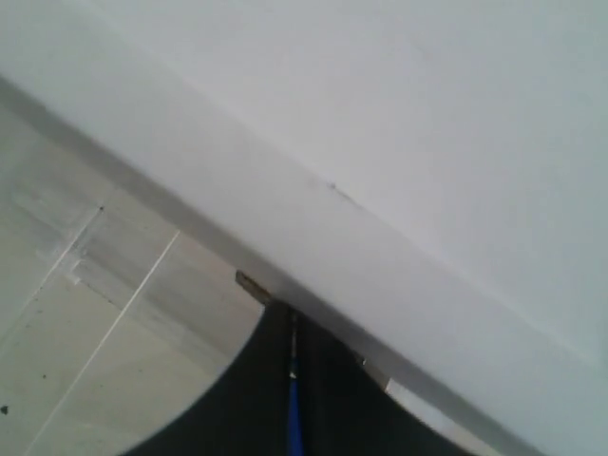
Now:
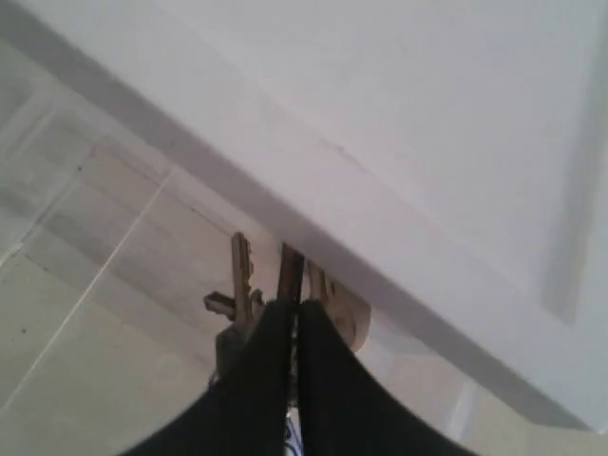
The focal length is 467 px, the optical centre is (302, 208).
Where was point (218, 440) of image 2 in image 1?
on the gripper
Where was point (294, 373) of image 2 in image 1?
on the gripper
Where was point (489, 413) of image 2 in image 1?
out of view
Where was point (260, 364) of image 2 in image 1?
on the gripper
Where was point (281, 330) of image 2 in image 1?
on the gripper
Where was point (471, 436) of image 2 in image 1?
out of view
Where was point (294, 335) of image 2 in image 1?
on the gripper
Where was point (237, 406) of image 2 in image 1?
on the gripper
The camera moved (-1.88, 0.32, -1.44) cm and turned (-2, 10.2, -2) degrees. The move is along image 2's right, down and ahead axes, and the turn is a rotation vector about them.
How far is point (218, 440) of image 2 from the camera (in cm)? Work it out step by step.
In image 1: it moves with the camera, so can't triangulate
Depth by eye ~ 6.2 cm
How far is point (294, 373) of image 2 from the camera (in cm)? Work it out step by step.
In image 1: it moves with the camera, so can't triangulate
Depth by eye ~ 10.1 cm
